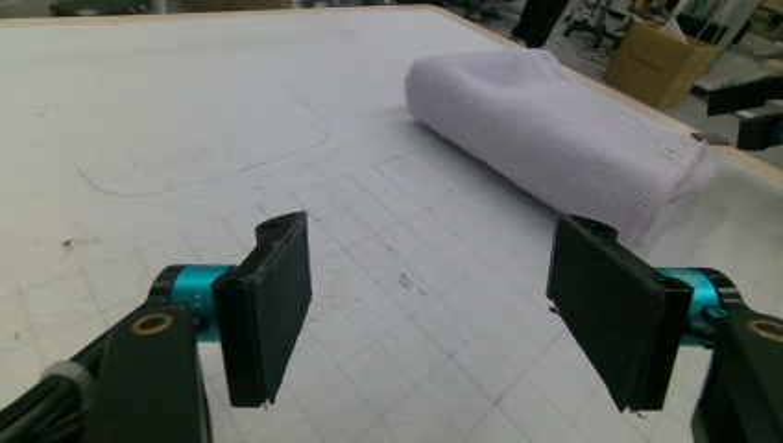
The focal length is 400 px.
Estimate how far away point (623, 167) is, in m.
0.216
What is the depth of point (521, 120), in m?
0.243
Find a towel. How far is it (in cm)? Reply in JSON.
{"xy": [593, 159], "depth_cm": 22.1}
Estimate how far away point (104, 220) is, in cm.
18.2
